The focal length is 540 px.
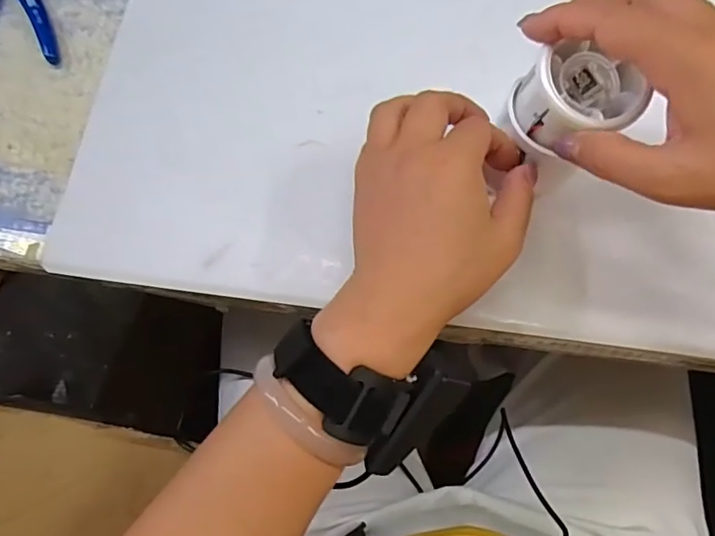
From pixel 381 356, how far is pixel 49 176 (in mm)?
255

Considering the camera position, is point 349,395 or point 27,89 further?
point 27,89

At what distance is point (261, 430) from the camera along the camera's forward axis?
25.1cm

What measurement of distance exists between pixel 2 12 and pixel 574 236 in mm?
429

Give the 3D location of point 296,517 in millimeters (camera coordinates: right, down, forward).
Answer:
(-30, 120, 260)

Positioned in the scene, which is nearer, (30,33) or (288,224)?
(288,224)

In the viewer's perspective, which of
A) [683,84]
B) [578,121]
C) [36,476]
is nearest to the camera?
[683,84]

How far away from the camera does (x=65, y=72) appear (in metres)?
0.376

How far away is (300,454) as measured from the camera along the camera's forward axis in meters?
0.248

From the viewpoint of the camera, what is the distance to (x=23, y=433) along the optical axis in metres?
0.322

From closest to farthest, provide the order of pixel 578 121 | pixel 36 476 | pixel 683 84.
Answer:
pixel 683 84
pixel 578 121
pixel 36 476

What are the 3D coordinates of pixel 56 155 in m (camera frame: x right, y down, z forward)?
(-0.195, -0.073, 0.353)

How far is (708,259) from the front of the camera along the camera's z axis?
1.076 ft

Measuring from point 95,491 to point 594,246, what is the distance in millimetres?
344

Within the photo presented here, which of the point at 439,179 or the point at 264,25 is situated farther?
the point at 264,25

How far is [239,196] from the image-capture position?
1.143 feet

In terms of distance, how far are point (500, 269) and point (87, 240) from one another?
0.248 m

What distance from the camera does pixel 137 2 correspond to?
392 millimetres

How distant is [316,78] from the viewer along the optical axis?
37.0 centimetres

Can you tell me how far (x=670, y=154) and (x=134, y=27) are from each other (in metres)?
0.353

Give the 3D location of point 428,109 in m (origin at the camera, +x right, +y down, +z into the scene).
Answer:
(0.037, -0.082, 0.283)

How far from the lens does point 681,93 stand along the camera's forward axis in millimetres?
218

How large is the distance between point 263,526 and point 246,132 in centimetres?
23.9
